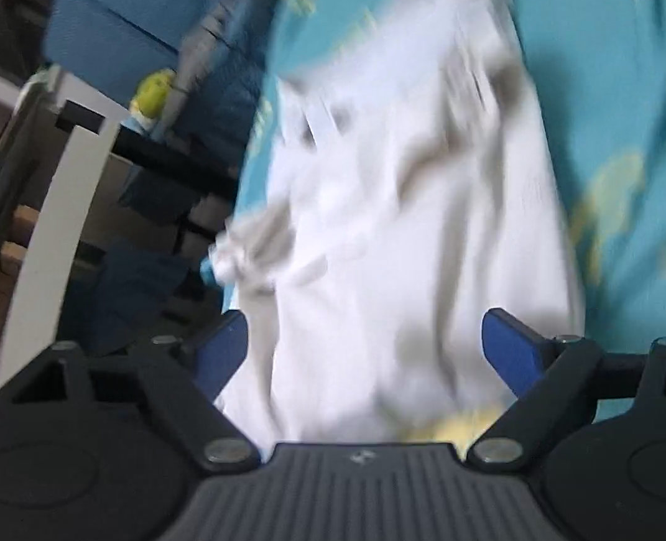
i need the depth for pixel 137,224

About 152.9 cm from the camera.

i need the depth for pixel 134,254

About 129.8 cm from the camera.

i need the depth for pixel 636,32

About 19.9 cm from the camera.

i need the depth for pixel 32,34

About 138.1 cm from the camera.

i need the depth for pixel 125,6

About 116.3 cm from the camera.

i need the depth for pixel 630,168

About 18.1 cm from the camera.

